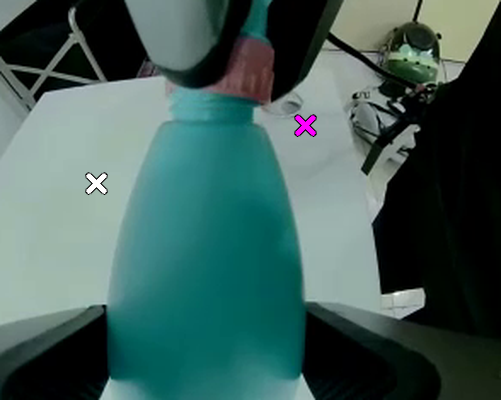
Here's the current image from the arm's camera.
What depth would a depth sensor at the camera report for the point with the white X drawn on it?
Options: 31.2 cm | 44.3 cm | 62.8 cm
31.2 cm
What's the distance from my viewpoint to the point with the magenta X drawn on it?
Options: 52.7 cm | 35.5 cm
35.5 cm
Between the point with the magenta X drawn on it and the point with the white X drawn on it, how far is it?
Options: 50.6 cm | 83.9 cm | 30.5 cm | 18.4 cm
30.5 cm
